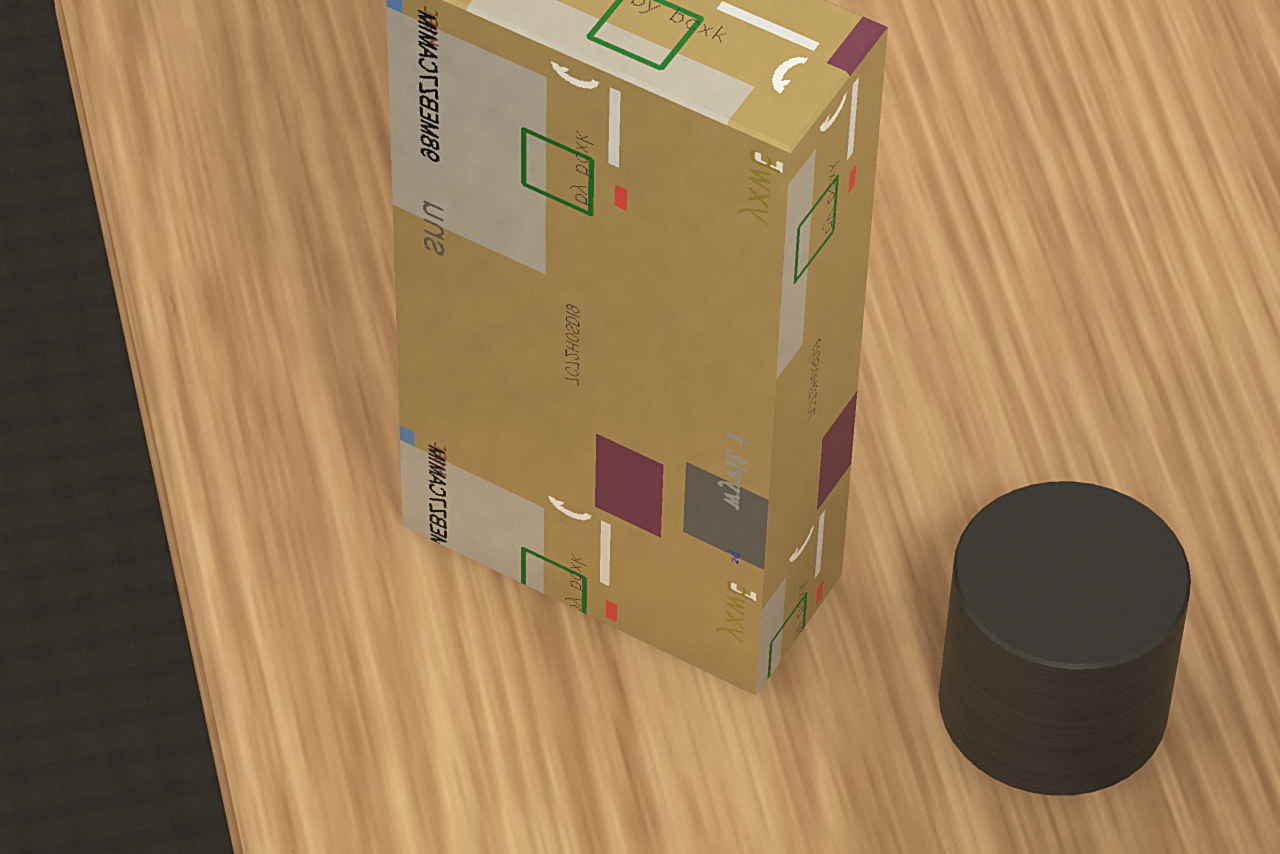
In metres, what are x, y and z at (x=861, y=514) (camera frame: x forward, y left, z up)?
(1.027, -0.047, -0.019)

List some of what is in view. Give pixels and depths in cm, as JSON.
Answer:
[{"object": "box", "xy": [636, 302], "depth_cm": 92.3}]

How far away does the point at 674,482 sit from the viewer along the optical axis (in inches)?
37.71

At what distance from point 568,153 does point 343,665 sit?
14.8 cm

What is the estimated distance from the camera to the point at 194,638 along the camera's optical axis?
1.02m

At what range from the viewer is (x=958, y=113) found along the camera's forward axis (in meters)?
1.10

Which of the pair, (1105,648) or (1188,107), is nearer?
(1105,648)

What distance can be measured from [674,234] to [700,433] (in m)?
0.06

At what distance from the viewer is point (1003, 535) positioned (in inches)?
38.08

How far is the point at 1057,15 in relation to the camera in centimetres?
112.2

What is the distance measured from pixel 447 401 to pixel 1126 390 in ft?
0.53

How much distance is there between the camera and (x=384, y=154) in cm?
109.0

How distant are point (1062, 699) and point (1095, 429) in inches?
4.09

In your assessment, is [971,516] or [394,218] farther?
[971,516]

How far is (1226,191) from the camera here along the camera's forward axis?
3.570 feet

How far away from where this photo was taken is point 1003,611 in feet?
3.13

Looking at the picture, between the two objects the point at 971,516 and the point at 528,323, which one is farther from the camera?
the point at 971,516

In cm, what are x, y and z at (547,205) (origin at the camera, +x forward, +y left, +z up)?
(91.6, 1.8, 4.2)
